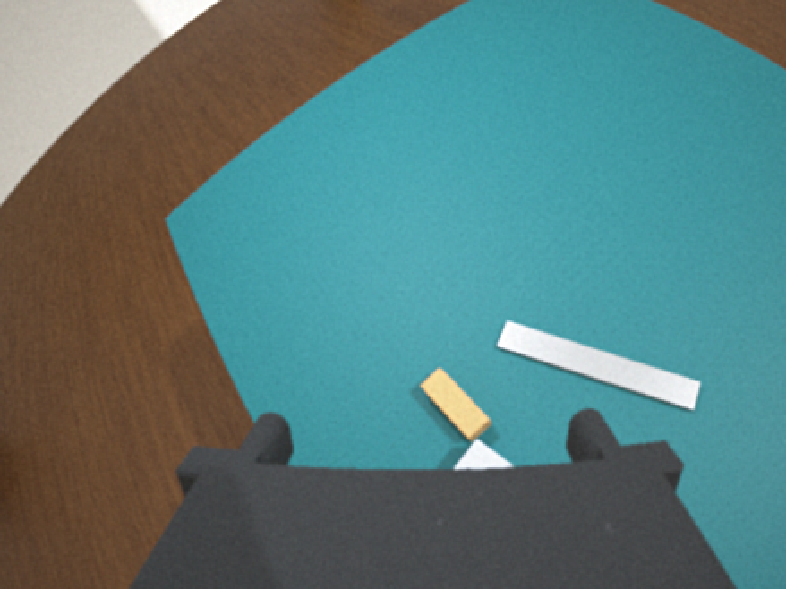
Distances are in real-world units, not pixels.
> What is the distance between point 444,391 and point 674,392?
8.0 in
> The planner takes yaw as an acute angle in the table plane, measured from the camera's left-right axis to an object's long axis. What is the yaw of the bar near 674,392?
27°
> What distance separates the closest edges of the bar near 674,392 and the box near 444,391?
2.1 in
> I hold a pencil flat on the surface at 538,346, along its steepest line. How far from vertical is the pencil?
89°
